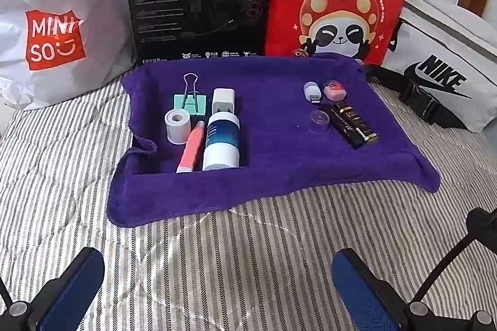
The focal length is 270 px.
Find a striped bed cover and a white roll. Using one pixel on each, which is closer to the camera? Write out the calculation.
Striped bed cover: at (205, 308), depth ≈ 21.0 cm
White roll: at (177, 126), depth ≈ 29.4 cm
Comparison: 21.0 < 29.4
Answer: striped bed cover
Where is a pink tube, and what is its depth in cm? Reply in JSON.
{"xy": [191, 152], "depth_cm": 29.1}
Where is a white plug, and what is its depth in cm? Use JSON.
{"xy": [223, 101], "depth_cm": 32.5}
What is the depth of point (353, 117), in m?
0.338
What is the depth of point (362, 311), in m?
0.078
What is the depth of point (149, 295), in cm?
21.6
